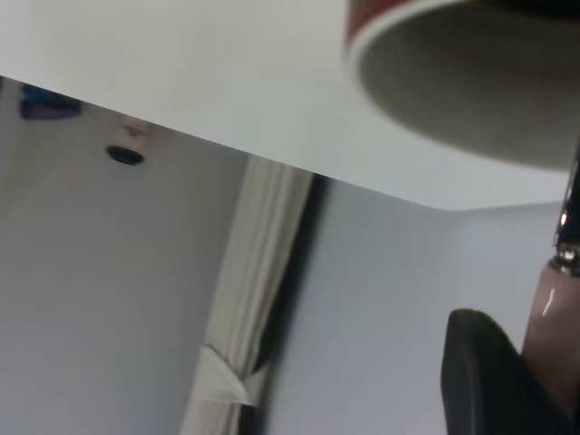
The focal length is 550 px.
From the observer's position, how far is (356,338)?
80.9 centimetres

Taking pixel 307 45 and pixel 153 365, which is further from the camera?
pixel 153 365

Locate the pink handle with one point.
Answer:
(555, 308)

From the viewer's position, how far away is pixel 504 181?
0.460 meters

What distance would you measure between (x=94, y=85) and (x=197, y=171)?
34.83 inches

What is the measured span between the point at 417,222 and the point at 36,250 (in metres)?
0.911

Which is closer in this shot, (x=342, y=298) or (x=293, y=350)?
(x=342, y=298)

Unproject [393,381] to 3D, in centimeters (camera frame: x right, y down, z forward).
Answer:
(12.0, 19.4, 68.3)

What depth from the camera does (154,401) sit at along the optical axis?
4.305 ft

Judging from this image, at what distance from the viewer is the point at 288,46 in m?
0.312

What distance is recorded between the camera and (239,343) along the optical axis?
1072mm

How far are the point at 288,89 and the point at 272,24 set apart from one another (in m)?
0.078

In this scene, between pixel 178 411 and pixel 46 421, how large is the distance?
29.1 cm

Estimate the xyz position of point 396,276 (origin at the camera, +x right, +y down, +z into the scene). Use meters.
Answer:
(0.136, 0.072, 0.751)

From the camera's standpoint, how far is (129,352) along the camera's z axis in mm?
1300

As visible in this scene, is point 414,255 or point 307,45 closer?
point 307,45

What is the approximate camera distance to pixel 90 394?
1282 millimetres

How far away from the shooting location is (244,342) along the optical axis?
1.070 metres
